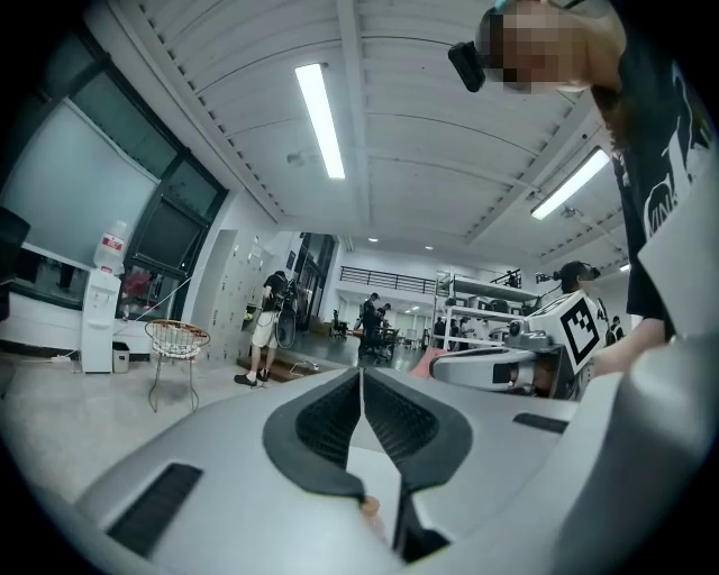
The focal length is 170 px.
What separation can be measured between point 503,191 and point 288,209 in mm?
3640

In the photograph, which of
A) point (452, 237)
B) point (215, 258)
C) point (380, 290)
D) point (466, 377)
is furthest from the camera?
point (380, 290)

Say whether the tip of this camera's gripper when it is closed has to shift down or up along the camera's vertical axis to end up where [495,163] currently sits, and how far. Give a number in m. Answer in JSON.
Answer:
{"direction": "up", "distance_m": 1.437}

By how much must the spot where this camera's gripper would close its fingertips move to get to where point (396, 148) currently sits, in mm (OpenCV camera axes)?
(403, -1597, 1458)

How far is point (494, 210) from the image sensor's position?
197.1 centimetres

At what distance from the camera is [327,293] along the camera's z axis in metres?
4.656

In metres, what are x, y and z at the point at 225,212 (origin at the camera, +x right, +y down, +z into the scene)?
(-1.998, -1.103, 2.026)

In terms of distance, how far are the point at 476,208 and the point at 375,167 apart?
5.285ft

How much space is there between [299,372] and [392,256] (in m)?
3.794

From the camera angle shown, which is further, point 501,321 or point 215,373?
point 501,321

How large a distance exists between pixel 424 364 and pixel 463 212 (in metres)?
2.315

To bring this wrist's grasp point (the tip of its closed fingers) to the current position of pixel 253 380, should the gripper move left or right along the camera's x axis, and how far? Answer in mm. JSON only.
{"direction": "left", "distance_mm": 1261}

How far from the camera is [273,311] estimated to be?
1992 millimetres

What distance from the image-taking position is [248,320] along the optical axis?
2.406 m

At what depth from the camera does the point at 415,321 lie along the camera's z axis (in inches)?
180.90

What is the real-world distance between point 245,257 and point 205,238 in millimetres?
755

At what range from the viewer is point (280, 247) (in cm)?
359.2

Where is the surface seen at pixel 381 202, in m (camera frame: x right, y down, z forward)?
(0.355, -1.350, 2.548)

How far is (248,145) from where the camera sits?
1628 millimetres

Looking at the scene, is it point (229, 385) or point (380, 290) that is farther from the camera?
point (380, 290)

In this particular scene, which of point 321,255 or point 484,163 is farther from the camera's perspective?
point 321,255

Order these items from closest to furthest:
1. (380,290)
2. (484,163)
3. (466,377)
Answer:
(466,377) < (484,163) < (380,290)

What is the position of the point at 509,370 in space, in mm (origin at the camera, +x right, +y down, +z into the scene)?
(128, 71, 108)

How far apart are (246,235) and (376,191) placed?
197.6 centimetres

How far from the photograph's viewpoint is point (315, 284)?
4643 millimetres

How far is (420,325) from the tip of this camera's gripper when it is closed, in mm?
4875

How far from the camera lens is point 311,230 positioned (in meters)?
3.218
